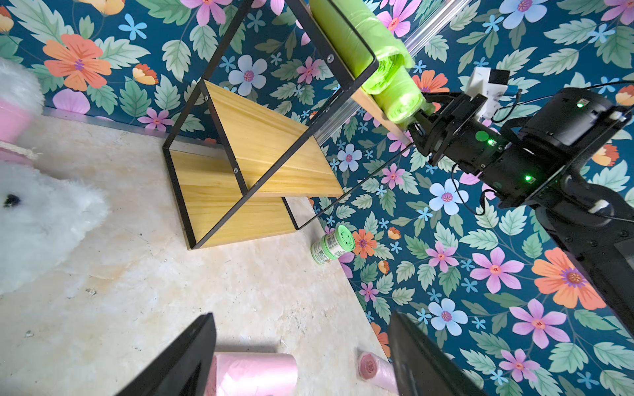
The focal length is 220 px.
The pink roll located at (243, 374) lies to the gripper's left.
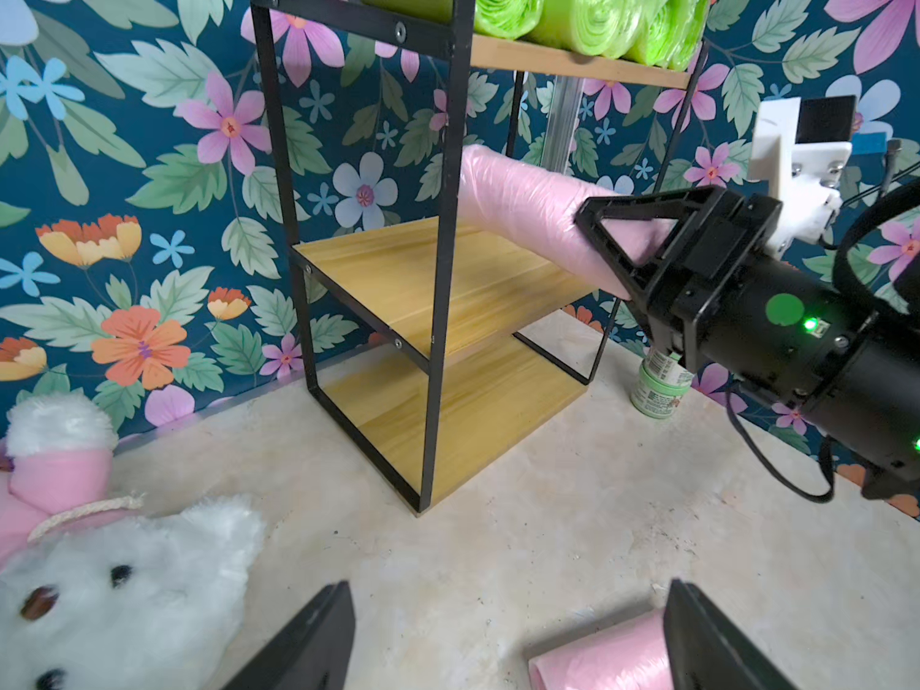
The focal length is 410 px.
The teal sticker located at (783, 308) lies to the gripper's right.
